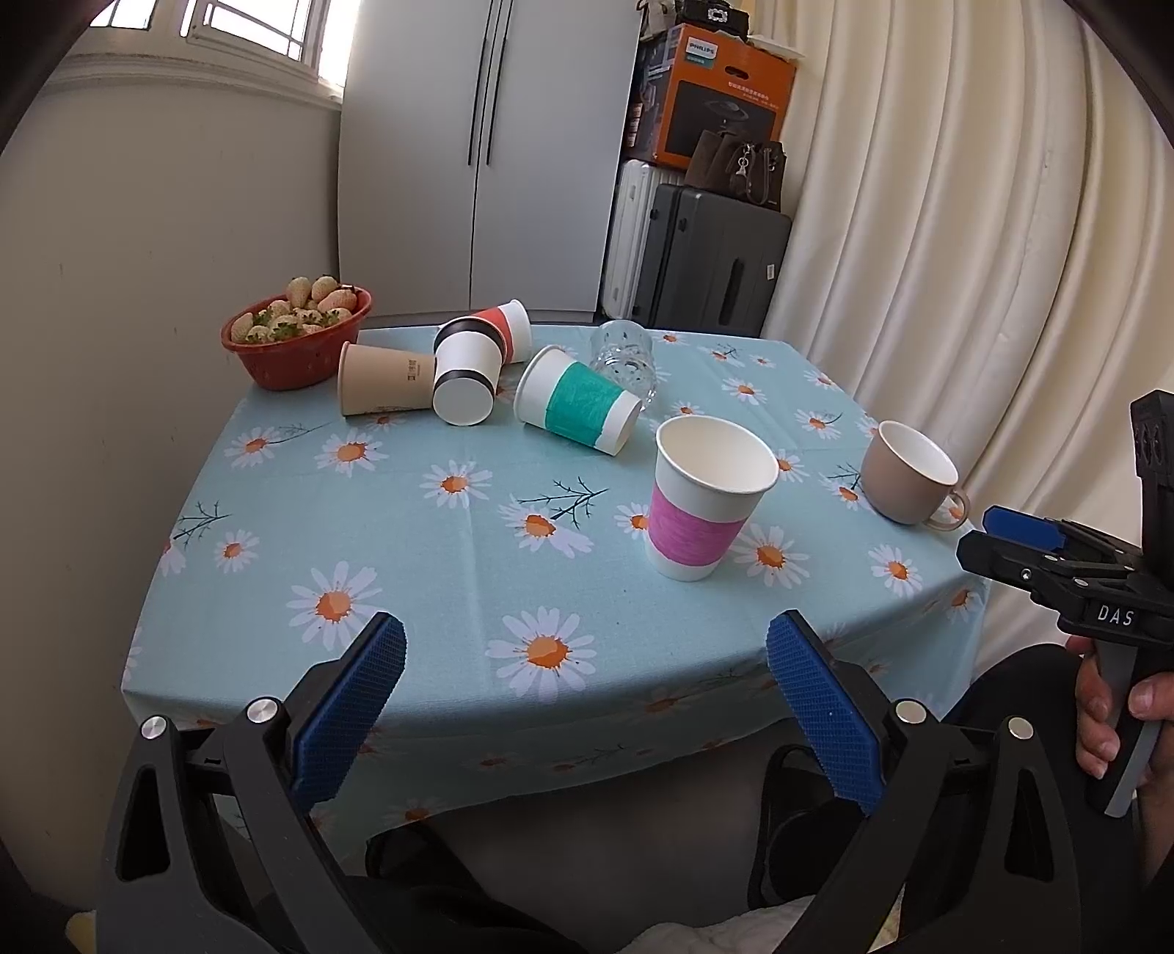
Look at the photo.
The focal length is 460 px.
How long is the teal-banded paper cup at (560, 395) in actual size (inches)? Leave out the unit.
Answer: 4.0
Now find how far the pink-banded paper cup at (695, 528) is from the brown cup at (907, 475). Use inches. Leave out the unit.
Answer: 9.5
How wide does the hand have to open to take the pink-banded paper cup at (695, 528) (inches)? Leave out the unit.
Answer: 2.4
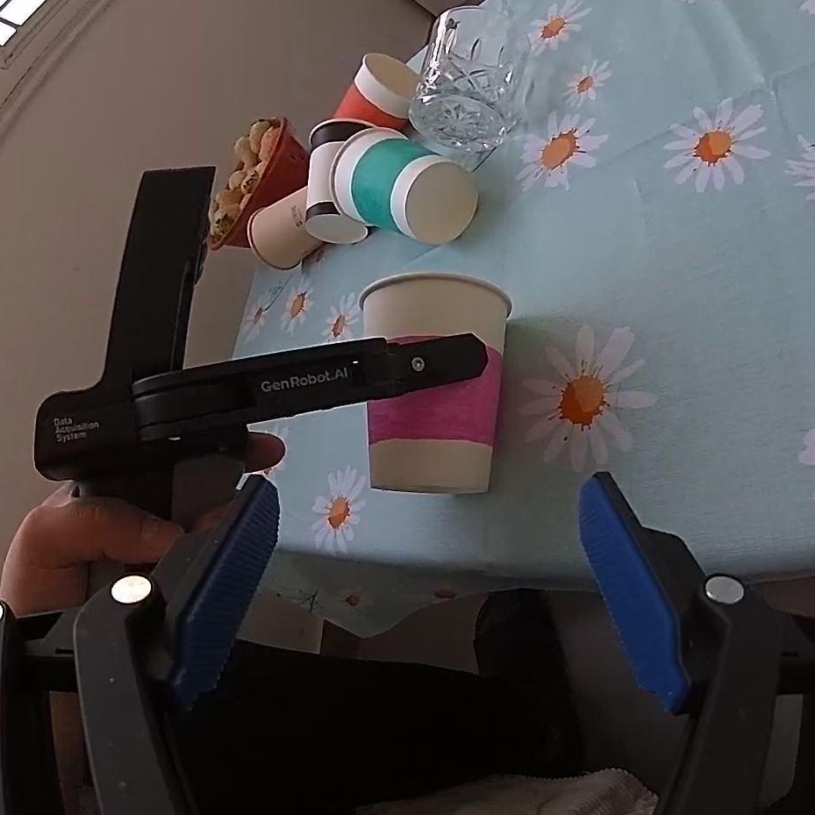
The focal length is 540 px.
Now find how far the teal-banded cup at (394, 184) is from the red cup at (287, 172). Use inches. Leave out the unit.
Answer: 11.9
How wide does the hand have to open to take the teal-banded cup at (394, 184) (inches)? Leave out the unit.
Answer: 2.3
